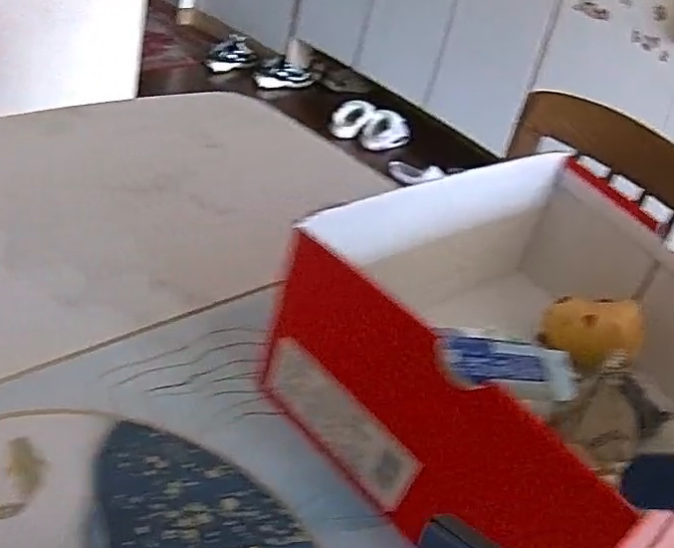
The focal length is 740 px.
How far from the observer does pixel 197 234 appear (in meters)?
0.522

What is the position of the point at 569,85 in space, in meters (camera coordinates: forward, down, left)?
(2.044, -0.544, -0.686)

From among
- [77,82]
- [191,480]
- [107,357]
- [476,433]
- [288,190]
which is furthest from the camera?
[77,82]

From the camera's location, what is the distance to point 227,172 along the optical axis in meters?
0.608

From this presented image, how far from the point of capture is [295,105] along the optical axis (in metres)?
2.667

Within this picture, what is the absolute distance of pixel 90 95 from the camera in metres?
1.381

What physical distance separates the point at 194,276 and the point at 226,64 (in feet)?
7.960

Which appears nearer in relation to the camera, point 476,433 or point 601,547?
point 601,547

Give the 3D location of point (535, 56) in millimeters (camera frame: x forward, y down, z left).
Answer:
(2092, -639, -600)

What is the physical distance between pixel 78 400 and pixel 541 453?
0.235m

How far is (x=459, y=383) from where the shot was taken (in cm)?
31.3

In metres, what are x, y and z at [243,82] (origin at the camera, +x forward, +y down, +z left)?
(2.743, -0.725, 0.334)

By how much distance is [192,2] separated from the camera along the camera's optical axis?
309.0 centimetres

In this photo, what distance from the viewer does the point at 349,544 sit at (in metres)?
0.347

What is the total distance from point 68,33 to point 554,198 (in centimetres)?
104.0

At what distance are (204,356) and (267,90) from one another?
2428mm

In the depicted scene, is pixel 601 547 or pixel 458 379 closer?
pixel 601 547

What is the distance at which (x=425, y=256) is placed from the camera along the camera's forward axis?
1.551ft

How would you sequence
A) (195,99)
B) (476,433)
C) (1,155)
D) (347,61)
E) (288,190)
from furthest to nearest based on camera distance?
(347,61), (195,99), (288,190), (1,155), (476,433)

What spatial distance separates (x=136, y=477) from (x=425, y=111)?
2.243 m

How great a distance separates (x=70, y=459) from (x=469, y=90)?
213.7 centimetres

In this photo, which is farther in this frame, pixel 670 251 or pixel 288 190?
pixel 288 190

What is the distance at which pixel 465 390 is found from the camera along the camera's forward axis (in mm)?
310
